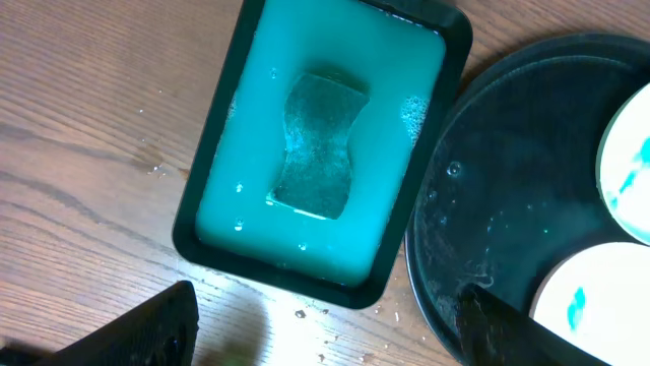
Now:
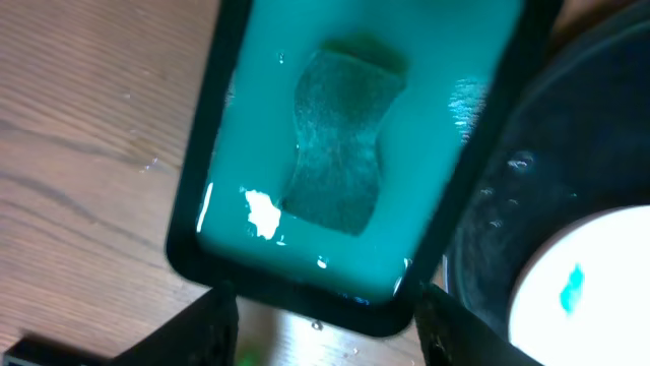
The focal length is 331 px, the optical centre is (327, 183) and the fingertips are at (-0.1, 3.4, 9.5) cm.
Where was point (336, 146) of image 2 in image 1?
[318, 144]
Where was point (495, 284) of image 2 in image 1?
[448, 271]
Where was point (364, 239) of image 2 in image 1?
[341, 221]
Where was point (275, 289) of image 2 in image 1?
[266, 271]
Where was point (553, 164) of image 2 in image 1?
[476, 170]
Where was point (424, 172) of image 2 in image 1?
[385, 169]
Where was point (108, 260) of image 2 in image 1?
[107, 258]
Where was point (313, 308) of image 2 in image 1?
[299, 287]
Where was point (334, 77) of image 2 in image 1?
[315, 93]
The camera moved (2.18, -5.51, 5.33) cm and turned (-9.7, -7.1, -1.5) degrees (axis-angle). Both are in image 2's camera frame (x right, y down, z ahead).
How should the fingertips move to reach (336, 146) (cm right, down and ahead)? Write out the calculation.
In image 1: (318, 144)
Lens distortion: small
With the camera's turn undone = (318, 144) rotated by (9.7, 7.1, 1.5) degrees = (361, 85)
Disparity in y = 85 - 146 = -61 px
Pixels from centre = 85 - 183 = -98 px
Depth = (focal length * move down - pixels from centre * move ahead) / disparity = (331 * (-5.51) - (-98) * 5.33) / (-61) = (-1823.81 - (-522.34)) / (-61) = -1301.47 / (-61) = 21.3 cm
Right of the camera = (x - centre x) * depth / focal length = (336 - 327) * 21.3 / 331 = 0.6 cm
Down from the camera = (y - centre y) * depth / focal length = (146 - 183) * 21.3 / 331 = -2.4 cm
Offset = (right, down, depth) - fingertips = (0.6, -2.4, 21.3) - (-0.1, 3.4, 9.5) = (0.7, -5.8, 11.8) cm
Between the fingers? no
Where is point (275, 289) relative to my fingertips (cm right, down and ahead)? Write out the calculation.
In image 1: (266, 271)
Lens distortion: small
With the camera's turn undone = (266, 271) rotated by (9.7, 7.1, 1.5) degrees = (307, 211)
Disparity in y = 211 - 289 = -78 px
Pixels from centre = 211 - 183 = 28 px
Depth = (focal length * move down - pixels from centre * move ahead) / disparity = (331 * (-5.51) - 28 * 5.33) / (-78) = (-1823.81 - 149.24) / (-78) = -1973.05 / (-78) = 25.3 cm
Right of the camera = (x - centre x) * depth / focal length = (275 - 327) * 25.3 / 331 = -4.0 cm
Down from the camera = (y - centre y) * depth / focal length = (289 - 183) * 25.3 / 331 = 8.1 cm
Offset = (right, down, depth) - fingertips = (-4.0, 8.1, 25.3) - (-0.1, 3.4, 9.5) = (-3.9, 4.7, 15.8) cm
Between the fingers? no
